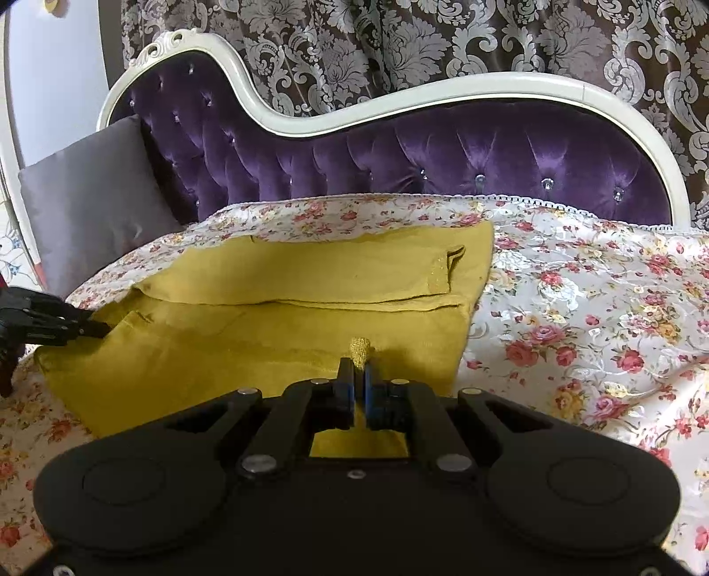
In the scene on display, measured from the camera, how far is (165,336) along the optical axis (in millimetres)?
279

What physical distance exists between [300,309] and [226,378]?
93 mm

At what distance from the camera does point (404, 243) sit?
1.141ft

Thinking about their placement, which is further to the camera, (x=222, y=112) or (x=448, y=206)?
(x=222, y=112)

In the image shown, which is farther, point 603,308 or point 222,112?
point 222,112

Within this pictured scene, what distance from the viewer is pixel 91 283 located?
518mm

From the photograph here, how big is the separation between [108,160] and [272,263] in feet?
1.91

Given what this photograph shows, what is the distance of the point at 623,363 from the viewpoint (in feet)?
0.56

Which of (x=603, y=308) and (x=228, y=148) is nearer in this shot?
(x=603, y=308)

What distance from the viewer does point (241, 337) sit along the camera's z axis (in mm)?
264

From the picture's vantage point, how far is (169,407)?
0.657ft

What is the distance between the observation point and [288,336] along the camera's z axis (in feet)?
0.84

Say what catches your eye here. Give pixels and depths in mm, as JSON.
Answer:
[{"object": "yellow garment", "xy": [275, 328], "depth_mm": 269}]

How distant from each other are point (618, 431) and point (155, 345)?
36.2 cm

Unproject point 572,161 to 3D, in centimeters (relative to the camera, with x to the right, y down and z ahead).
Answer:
(27.6, -16.6, 33.7)

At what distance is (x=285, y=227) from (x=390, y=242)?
0.21 m

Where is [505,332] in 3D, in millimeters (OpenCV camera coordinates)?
(105, 30, 219)

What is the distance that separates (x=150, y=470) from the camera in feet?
0.16
